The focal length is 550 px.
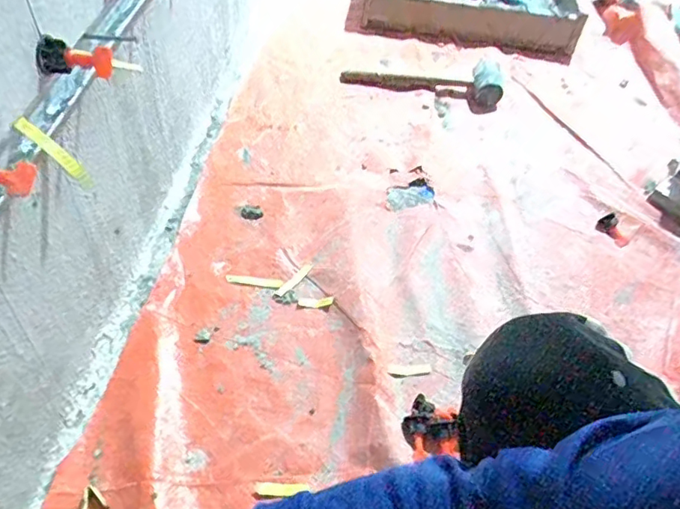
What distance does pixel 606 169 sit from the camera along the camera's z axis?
108.9 cm

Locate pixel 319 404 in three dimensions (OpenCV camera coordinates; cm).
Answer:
(-2.7, 19.4, 71.6)

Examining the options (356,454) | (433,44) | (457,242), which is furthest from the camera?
(433,44)

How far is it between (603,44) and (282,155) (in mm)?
902

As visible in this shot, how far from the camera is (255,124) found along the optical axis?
42.87 inches

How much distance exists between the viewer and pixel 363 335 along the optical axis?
0.747m

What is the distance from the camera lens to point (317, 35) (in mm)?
1328

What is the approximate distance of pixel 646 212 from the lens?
97.5 cm

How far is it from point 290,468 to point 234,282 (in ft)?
0.959

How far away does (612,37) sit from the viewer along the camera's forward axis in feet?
4.462

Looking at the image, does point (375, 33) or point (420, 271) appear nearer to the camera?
point (420, 271)

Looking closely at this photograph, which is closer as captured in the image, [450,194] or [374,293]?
[374,293]

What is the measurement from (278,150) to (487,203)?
1.285 ft

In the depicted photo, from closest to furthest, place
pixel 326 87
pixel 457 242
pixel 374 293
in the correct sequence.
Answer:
pixel 374 293, pixel 457 242, pixel 326 87

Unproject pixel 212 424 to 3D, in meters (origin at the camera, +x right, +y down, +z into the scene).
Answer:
(-0.158, 0.210, 0.685)

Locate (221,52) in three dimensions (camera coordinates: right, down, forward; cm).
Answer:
(-24.2, -41.3, 112.9)

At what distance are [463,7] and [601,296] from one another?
0.784 metres

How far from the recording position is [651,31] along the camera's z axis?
128.8 centimetres

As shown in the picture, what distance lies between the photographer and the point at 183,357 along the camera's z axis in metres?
0.738

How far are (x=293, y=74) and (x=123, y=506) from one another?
2.976 feet

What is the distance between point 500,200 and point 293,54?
23.55 inches

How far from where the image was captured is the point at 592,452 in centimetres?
28.0

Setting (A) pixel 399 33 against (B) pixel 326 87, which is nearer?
(B) pixel 326 87
